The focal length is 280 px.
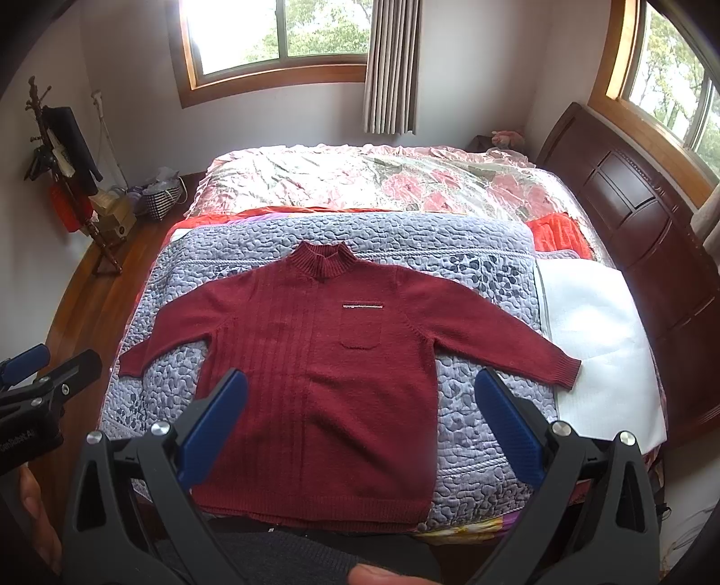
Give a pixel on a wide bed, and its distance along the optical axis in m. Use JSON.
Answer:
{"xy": [508, 189], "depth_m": 1.132}

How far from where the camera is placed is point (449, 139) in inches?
69.92

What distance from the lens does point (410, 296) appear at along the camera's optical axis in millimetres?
597

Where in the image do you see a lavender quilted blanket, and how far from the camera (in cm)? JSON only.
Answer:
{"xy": [476, 279], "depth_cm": 60.8}

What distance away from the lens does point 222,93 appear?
1430 mm

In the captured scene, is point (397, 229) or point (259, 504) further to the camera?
point (397, 229)

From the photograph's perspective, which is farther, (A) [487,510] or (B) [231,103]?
(B) [231,103]

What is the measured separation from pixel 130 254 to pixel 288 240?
1.917m

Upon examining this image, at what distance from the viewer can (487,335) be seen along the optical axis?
1.796ft

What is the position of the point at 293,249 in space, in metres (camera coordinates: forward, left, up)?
(0.682, 0.173, 0.117)

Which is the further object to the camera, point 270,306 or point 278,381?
point 270,306

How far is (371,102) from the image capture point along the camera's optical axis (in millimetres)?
1480

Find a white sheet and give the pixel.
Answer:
(598, 341)

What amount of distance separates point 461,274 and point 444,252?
0.068m

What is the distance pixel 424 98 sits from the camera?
152.0 centimetres

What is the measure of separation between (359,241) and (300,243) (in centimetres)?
15.0

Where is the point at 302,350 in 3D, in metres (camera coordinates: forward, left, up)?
(0.547, 0.121, -0.112)

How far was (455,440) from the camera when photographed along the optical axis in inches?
17.40

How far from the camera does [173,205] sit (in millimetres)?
1930

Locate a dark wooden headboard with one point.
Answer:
(638, 202)

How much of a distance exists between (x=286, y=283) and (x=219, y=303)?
17.2 cm
